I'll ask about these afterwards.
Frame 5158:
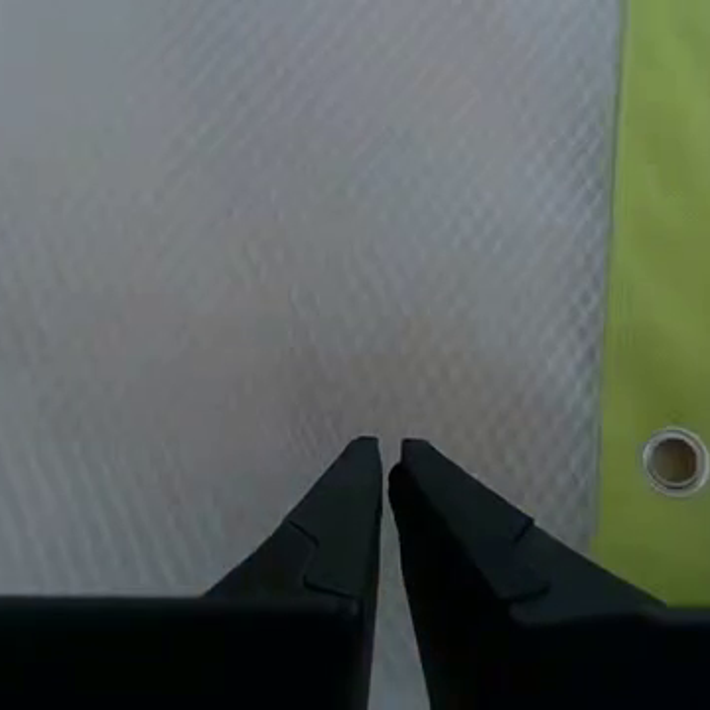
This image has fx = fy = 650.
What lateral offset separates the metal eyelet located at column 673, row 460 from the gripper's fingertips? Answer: 0.06 m right to line up with the metal eyelet located at column 673, row 460.
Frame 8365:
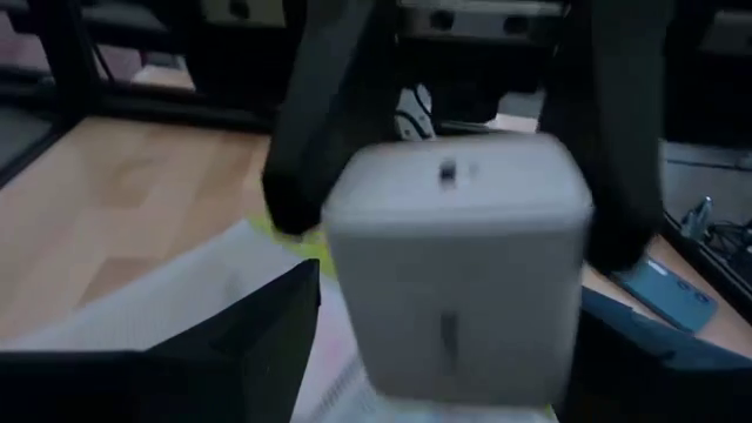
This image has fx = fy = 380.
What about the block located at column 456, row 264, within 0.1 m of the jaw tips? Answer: yes
